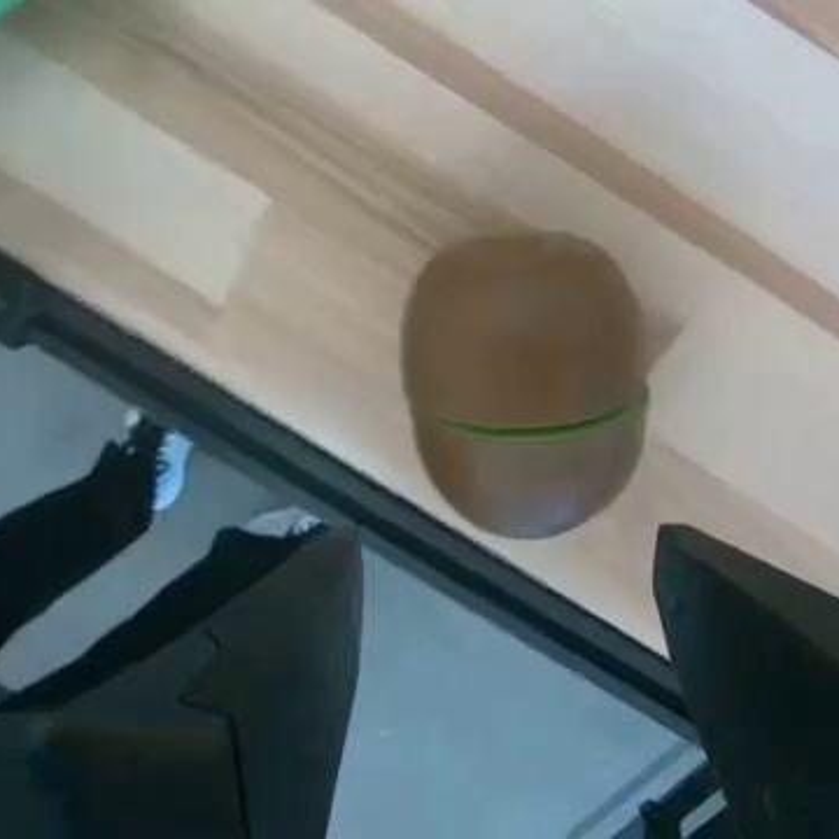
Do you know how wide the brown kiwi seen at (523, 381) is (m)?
0.050 meters
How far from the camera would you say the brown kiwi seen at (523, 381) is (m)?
0.144 meters
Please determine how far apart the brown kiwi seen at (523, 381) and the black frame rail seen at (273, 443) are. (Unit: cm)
9.4 centimeters
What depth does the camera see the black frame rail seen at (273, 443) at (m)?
0.212 meters
